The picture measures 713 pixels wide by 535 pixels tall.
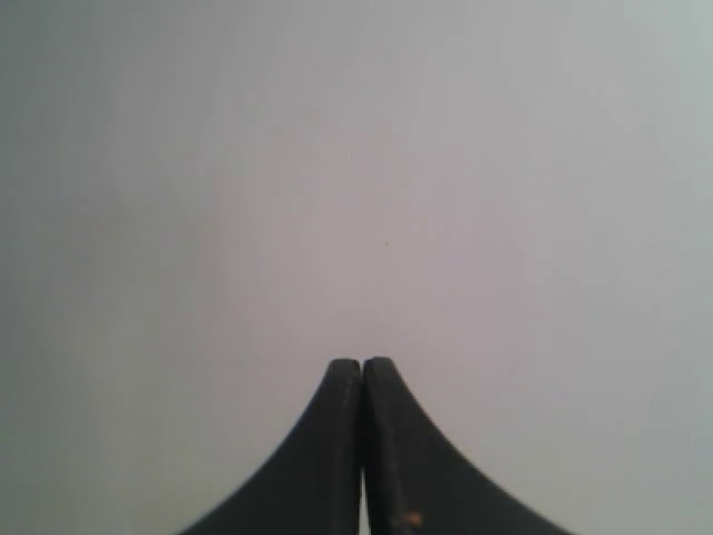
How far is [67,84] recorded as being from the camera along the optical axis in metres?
0.353

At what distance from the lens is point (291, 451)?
3.14 inches

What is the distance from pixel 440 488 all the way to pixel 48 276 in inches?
13.76

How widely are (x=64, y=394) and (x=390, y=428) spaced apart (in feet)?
1.087

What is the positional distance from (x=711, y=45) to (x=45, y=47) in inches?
17.30

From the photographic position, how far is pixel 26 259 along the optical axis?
1.153ft

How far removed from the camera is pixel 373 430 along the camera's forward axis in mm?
91

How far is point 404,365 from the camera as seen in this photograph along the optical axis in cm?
35.7

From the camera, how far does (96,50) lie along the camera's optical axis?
354mm

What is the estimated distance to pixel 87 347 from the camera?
0.353 m

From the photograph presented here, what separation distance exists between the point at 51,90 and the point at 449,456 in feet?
1.201

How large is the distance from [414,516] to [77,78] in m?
0.370

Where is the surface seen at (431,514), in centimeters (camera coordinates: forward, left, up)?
(6.3, -0.9, -3.1)

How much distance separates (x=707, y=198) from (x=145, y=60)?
1.250ft

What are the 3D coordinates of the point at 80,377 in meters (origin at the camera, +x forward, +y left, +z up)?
(0.352, 0.174, -0.084)

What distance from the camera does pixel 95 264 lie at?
1.161 feet

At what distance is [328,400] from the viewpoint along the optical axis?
95mm

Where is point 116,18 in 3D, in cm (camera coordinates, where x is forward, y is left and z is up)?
(35.6, 15.3, 14.5)
